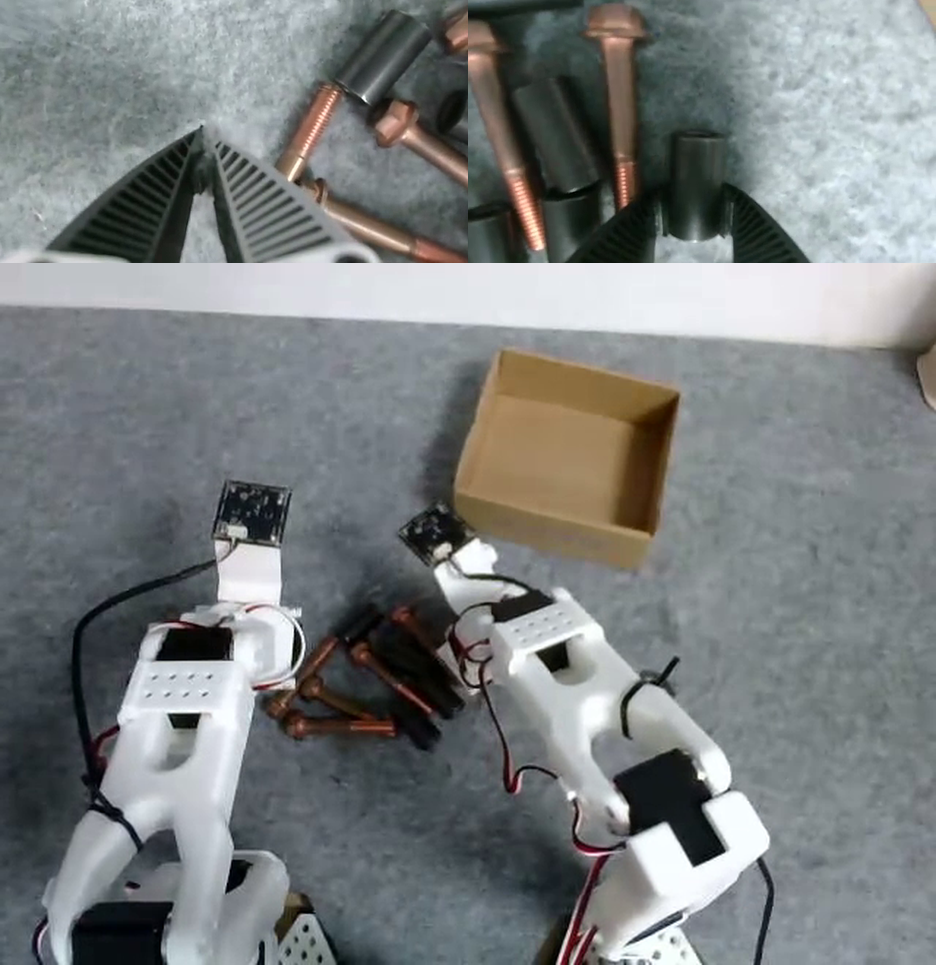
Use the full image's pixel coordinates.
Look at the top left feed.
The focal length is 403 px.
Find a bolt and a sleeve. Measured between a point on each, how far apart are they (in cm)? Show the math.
Bolt: pixel (309, 131), depth ≈ 14.9 cm
Sleeve: pixel (384, 55), depth ≈ 14.1 cm
Offset in the image plane ≈ 3.7 cm
Depth offset = 14.9 - 14.1 = 0.8 cm
Straight-line distance = √(offset in the image plane² + depth offset²) = √(3.7² + 0.8²) = 3.8 cm
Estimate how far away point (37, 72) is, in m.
0.168
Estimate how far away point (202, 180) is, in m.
0.119
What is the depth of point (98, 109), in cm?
16.5
